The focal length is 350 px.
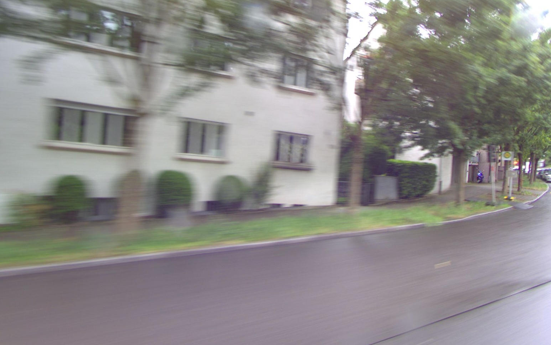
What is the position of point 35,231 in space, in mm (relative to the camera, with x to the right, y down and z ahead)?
(-5766, 1370, 8534)

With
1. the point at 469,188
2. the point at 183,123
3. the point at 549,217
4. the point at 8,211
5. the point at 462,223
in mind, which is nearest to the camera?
the point at 8,211

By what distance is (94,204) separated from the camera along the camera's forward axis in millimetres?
11118

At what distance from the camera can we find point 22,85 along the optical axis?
9.91 metres

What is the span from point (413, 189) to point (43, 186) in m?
16.3

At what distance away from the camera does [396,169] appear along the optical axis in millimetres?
17746

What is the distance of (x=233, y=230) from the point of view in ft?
27.6

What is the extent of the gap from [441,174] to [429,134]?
37.3 ft

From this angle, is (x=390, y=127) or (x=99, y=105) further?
(x=390, y=127)

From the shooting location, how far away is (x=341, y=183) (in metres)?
15.2

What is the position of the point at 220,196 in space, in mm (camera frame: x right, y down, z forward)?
(-1854, 767, 11849)

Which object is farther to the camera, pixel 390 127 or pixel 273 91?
pixel 390 127

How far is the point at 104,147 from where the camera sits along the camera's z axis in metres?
10.8

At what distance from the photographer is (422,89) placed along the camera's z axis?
11.3 meters

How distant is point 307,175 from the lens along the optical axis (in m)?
14.2

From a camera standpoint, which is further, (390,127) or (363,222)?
(390,127)

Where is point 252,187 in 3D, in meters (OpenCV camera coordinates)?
(-0.83, 0.53, 12.99)

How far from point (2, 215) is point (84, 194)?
2.28 metres

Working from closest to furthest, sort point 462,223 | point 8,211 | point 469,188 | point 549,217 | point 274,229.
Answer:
point 274,229
point 8,211
point 462,223
point 549,217
point 469,188

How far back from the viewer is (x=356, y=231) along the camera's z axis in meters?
9.21

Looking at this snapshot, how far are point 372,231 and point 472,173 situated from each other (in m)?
30.1

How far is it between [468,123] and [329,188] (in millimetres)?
7025

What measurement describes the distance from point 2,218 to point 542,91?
1943 centimetres
